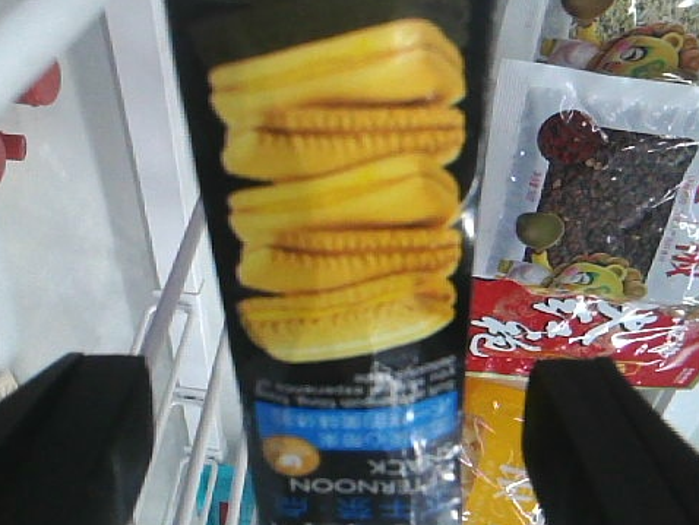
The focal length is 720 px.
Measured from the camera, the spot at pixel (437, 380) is 10 cm away.
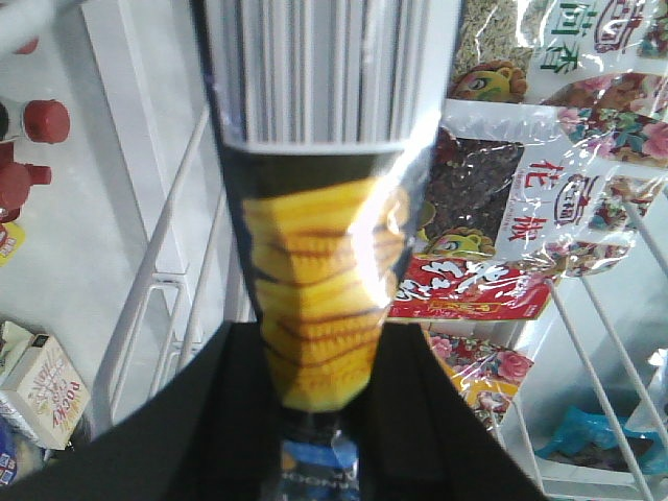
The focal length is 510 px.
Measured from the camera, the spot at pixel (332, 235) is 7 cm away.
